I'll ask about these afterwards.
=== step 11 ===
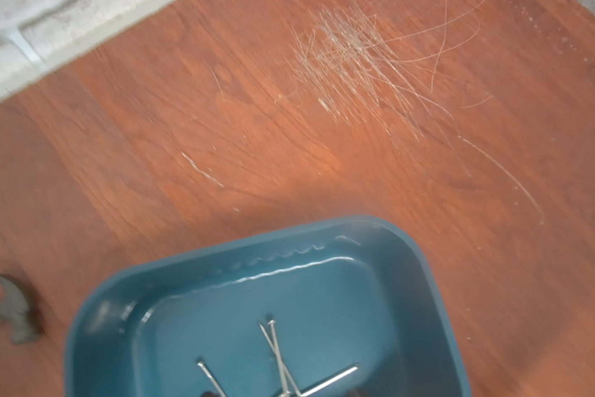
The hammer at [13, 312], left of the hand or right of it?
left

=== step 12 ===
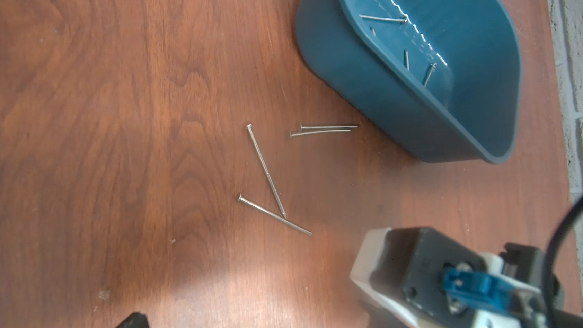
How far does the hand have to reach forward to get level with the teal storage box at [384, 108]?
5.8 inches

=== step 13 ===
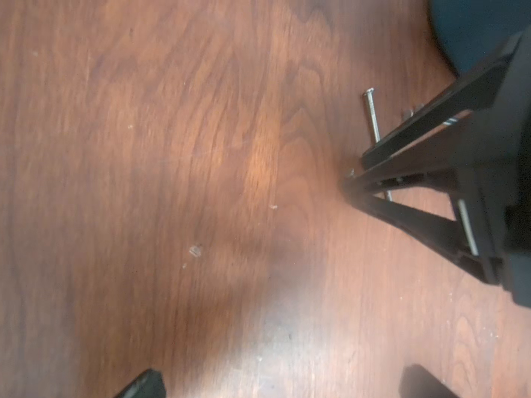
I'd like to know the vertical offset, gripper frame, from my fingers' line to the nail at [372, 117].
up: 2.9 inches

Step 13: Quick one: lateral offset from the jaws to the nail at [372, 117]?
right: 2.2 inches

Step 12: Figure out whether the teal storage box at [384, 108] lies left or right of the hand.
right

